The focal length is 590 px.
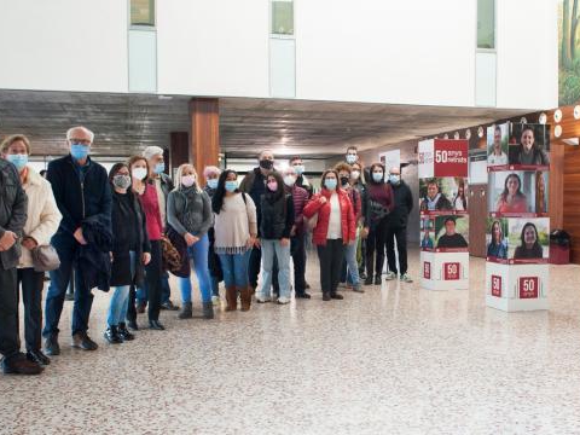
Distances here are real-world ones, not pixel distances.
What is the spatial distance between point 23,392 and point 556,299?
5.95 meters

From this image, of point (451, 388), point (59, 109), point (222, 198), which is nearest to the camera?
point (451, 388)

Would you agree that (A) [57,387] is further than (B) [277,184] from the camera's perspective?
No

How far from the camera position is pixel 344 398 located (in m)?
3.50

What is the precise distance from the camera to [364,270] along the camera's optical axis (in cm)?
893

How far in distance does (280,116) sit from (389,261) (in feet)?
17.4

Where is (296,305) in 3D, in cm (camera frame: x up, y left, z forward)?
(-100, -8, 673)

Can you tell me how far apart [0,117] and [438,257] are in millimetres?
10158

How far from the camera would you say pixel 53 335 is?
459 cm

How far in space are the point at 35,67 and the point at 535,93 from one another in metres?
8.91

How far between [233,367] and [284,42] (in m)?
7.17

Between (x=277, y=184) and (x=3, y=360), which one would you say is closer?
(x=3, y=360)

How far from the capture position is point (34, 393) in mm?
3656

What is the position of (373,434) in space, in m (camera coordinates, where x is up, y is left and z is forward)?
(-1.09, -0.42, 2.95)

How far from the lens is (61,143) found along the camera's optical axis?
19.0m

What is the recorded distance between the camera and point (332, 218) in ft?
23.1

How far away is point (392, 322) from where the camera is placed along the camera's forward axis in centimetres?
573

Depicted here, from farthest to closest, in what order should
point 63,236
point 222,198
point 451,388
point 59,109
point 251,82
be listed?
1. point 59,109
2. point 251,82
3. point 222,198
4. point 63,236
5. point 451,388

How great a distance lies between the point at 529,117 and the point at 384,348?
8.68 meters

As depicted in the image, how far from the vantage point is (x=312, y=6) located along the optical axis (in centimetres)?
1020

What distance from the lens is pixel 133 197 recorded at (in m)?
4.96

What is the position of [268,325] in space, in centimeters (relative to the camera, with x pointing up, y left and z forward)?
(-102, 20, 560)

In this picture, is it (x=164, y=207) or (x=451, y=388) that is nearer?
(x=451, y=388)
